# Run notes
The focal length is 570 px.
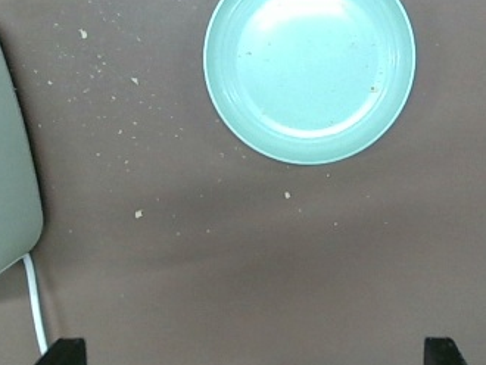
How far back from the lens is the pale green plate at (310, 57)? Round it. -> 54 cm
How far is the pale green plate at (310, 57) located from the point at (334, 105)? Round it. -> 5 cm
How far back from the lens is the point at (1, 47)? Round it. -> 56 cm
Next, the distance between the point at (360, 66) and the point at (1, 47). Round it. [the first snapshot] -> 34 cm
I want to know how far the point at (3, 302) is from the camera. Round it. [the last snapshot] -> 62 cm
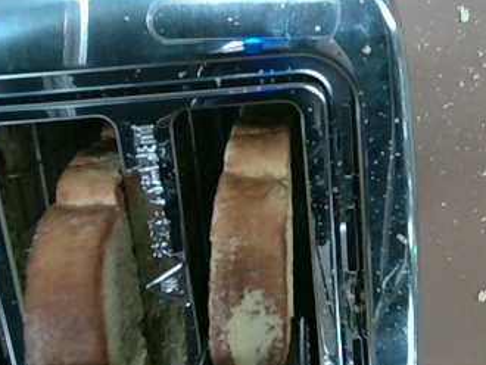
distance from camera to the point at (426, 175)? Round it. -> 35 cm
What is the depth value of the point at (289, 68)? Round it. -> 15 cm
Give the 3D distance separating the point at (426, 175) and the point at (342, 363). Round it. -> 20 cm
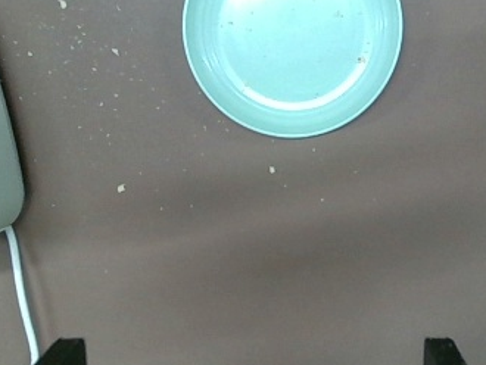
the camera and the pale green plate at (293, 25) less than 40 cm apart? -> no
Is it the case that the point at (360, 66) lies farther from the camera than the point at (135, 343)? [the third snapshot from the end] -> no
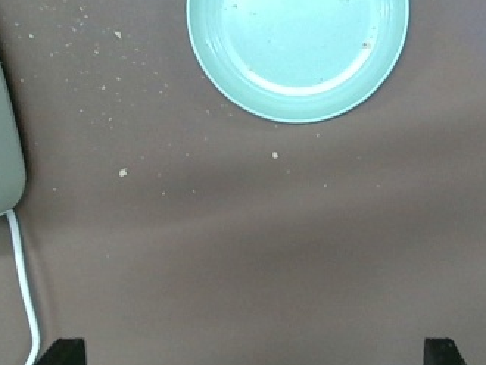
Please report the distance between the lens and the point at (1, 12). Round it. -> 54 cm
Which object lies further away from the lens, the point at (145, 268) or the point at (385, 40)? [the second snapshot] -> the point at (145, 268)
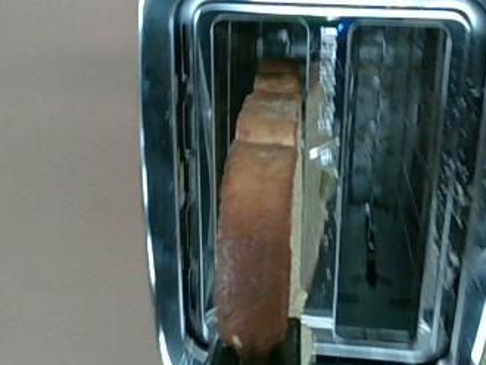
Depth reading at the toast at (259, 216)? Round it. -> 15 cm
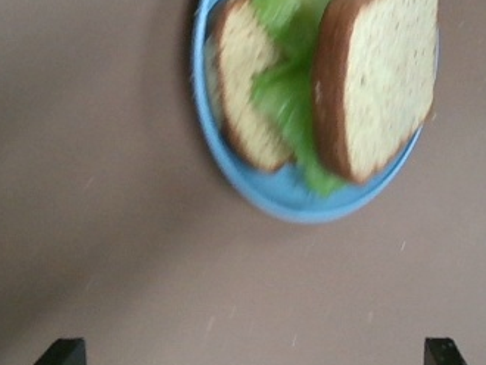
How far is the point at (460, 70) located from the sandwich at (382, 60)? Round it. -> 20 cm
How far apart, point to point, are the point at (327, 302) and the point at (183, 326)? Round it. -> 12 cm
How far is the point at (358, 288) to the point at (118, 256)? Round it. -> 20 cm
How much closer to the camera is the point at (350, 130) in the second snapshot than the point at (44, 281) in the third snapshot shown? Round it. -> 46 cm
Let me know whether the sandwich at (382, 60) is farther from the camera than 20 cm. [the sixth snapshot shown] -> yes
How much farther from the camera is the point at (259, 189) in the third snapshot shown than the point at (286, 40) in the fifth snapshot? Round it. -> 36 cm
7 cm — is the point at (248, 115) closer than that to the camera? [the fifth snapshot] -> no
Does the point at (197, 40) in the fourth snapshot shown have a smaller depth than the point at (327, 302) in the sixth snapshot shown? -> no
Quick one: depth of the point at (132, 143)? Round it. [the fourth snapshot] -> 57 cm
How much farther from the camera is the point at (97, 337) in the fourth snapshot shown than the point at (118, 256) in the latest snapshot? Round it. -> 32 cm
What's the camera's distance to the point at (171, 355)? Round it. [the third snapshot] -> 62 cm
